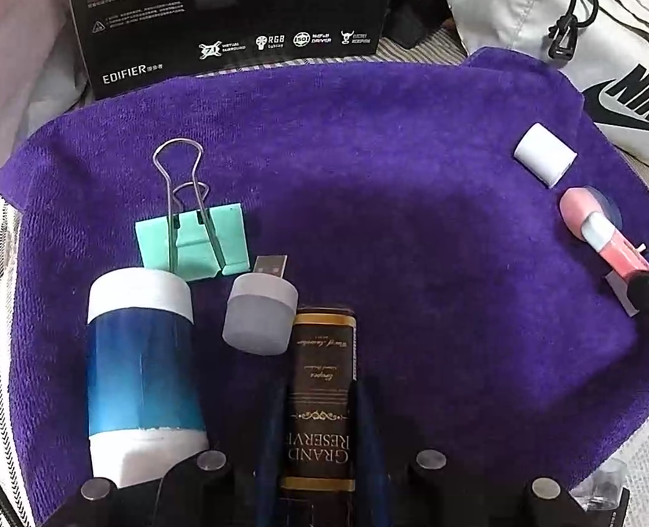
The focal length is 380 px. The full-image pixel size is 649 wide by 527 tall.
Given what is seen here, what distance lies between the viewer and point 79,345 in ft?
0.35

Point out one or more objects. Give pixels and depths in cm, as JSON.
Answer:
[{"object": "purple towel", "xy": [387, 207], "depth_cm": 17.3}, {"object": "green binder clip", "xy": [194, 238], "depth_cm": 13.5}, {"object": "blue-and-white bottle", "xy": [145, 375], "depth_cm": 8.9}, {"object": "dark brown box", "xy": [322, 406], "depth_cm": 11.4}]

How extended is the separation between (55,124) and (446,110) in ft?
0.69

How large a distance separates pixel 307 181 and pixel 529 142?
13.4 cm

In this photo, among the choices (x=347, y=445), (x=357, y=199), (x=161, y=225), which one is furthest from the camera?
(x=357, y=199)

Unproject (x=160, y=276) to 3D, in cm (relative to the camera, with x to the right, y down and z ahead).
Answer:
(-4.9, 0.3, 10.5)

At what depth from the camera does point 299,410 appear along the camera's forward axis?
11.3cm

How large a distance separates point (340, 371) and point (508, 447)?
7.4 centimetres

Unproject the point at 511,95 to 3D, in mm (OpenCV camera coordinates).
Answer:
(126, -116, 218)

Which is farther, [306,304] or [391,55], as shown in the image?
[391,55]

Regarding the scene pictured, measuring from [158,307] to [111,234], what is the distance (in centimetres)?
6.0

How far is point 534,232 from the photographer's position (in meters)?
0.18

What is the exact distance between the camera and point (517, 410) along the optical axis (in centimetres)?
13.1

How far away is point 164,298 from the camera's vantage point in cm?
10.3

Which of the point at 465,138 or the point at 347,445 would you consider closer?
the point at 347,445

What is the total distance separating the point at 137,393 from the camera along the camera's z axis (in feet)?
0.28

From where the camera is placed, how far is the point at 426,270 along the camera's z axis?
158mm

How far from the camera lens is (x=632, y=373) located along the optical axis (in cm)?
14.0
